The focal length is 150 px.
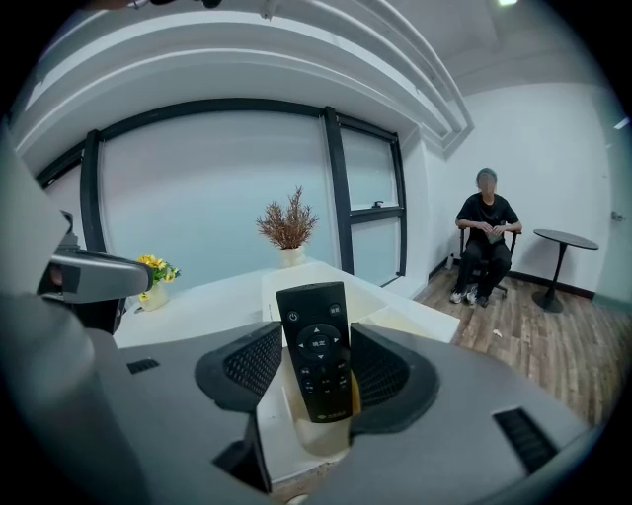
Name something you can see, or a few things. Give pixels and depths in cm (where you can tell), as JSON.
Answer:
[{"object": "person", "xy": [483, 237]}, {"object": "small cream holder", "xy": [322, 435]}, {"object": "black remote control", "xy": [316, 350], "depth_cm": 9.8}]

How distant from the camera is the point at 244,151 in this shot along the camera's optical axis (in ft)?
2.592

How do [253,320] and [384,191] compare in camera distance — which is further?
[384,191]

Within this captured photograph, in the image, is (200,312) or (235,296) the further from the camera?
(235,296)

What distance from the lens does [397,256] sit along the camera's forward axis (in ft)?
5.554

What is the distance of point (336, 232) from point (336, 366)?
3.678ft

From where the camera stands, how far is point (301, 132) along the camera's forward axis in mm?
934

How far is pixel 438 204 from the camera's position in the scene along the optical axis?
1.568 m

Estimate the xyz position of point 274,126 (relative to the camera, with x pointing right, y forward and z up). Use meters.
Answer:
(-0.285, 0.837, 0.864)

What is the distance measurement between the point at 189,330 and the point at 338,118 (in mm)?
1503

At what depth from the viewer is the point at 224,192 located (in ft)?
2.579

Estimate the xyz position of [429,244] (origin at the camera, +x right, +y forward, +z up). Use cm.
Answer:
(123.9, 138.9, 7.5)

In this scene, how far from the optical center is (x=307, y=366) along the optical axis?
0.099 meters

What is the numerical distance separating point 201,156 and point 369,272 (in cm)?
168.4

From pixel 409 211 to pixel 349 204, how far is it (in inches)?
34.66

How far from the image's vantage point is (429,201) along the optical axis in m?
1.289

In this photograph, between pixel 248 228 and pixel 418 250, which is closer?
pixel 248 228

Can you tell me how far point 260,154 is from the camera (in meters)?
0.839
